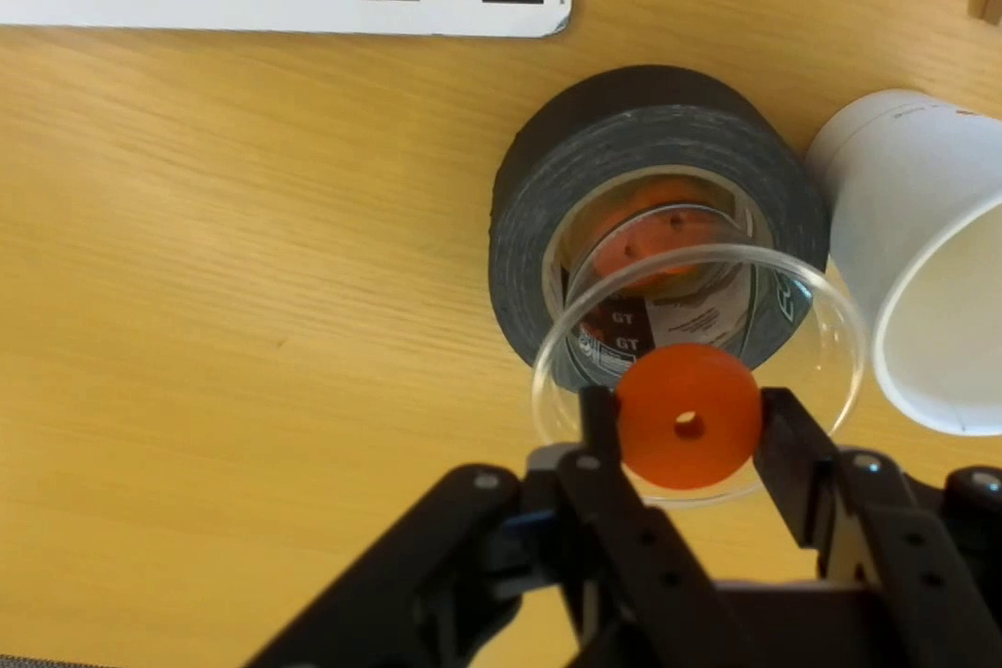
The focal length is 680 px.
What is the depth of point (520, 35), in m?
0.228
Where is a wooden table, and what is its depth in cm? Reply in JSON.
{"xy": [200, 233], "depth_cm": 27.3}
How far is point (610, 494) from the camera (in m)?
0.114
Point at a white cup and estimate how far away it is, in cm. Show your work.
Position in the image: (914, 186)
Edges: (981, 116), (981, 435)
Apparent size = 435 - 116 = 319 px
Real size ≈ 9.5 cm
Depth = focal length · real size / apparent size = 680 · 9.5 / 319 = 20.3 cm
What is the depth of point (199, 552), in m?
0.387
